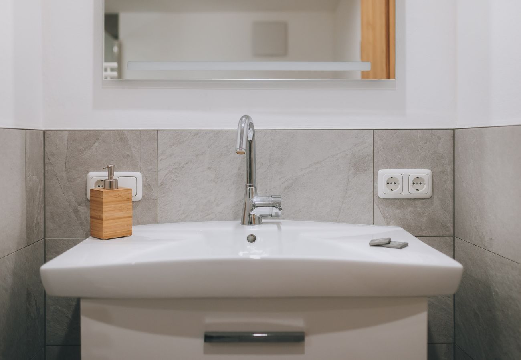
**what's the real distance the chrome faucet seen at x=250, y=195 to the white ceramic sink seen at x=253, y=261
(Unit: m) Use a full sentence.**
A straight line from the chrome faucet seen at x=250, y=195 to the white ceramic sink seen at x=253, y=261 would be 0.37 m long.

**What is the distance between the wall switch plate seen at x=122, y=182 and the bamboo soap dispenser seen at x=111, y=209, measured point to point? (Unit: m) Use a full sentence.**
The distance from the wall switch plate seen at x=122, y=182 to the bamboo soap dispenser seen at x=111, y=209 is 0.19 m.

**Which is nearer to the camera, would you say: the bamboo soap dispenser seen at x=111, y=209 or the white ceramic sink seen at x=253, y=261? Use a full sentence.**
In the depth comparison of the bamboo soap dispenser seen at x=111, y=209 and the white ceramic sink seen at x=253, y=261, the closer one is the white ceramic sink.

**depth from camera for the gray stone tile seen at x=278, y=172
(Unit: m) Use a full sentence.**
From where the picture was taken, the gray stone tile seen at x=278, y=172 is about 1.54 m away.

**How far is the wall switch plate seen at x=122, y=182 from where the picture was taken? (Unit: m) Use a full sentence.**
The wall switch plate seen at x=122, y=182 appears at a camera distance of 1.51 m.

**Guess how far the light strip under mirror seen at x=248, y=65 is from the lens. (Unit: m) Use a full sentence.**
The camera is separated from the light strip under mirror seen at x=248, y=65 by 1.53 m.

**Is distance camera to the chrome faucet seen at x=250, y=195 smaller than 1 m? Yes or no?**
no

**what depth is the surface at x=281, y=243 at
(Unit: m) Use a full sentence.**
From the lens, the surface at x=281, y=243 is about 1.41 m away.

